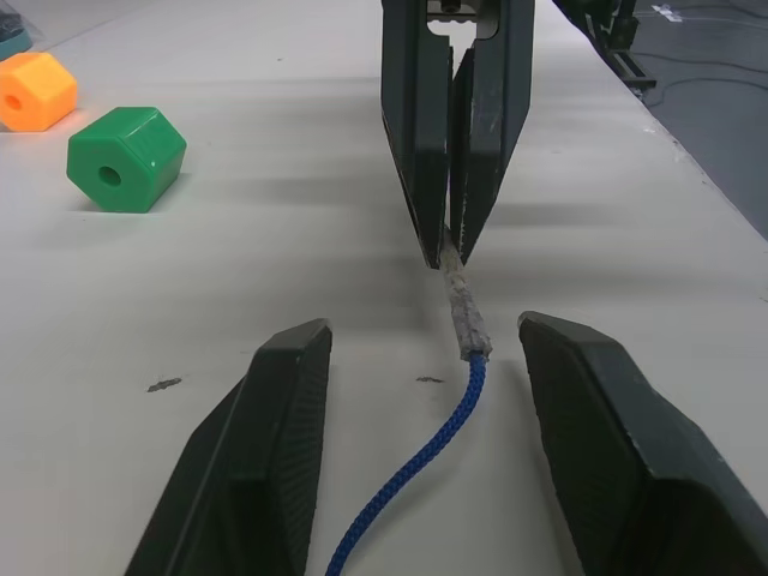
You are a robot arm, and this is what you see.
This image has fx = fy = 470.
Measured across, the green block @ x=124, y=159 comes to 0.039 m.
